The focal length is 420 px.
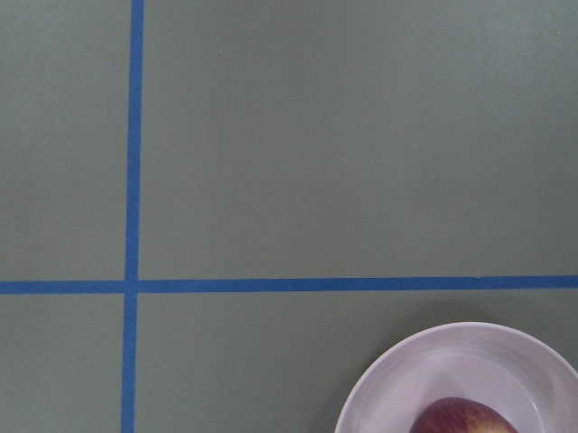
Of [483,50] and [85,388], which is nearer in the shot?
[85,388]

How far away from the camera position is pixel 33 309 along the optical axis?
0.321 m

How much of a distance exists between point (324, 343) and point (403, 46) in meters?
0.245

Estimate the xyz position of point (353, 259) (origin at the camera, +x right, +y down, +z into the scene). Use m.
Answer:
(0.051, 0.032, 0.328)

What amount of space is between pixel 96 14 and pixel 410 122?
26.5 centimetres

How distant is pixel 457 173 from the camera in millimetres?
334

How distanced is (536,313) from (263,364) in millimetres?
218

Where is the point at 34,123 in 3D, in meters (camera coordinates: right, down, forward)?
(-0.199, -0.075, 0.328)

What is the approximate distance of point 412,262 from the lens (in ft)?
1.080

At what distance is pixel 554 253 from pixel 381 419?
0.619 ft

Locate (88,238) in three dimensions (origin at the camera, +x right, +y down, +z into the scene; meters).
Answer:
(-0.155, 0.016, 0.324)

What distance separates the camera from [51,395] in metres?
0.318

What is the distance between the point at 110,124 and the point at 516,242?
333mm

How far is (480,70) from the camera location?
33.9 cm

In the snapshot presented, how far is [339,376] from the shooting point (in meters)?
0.324

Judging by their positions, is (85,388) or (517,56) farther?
(517,56)

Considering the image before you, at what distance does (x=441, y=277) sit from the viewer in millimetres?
329

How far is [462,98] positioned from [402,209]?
0.337 ft

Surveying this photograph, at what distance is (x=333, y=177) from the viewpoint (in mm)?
331

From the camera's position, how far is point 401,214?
13.03 inches
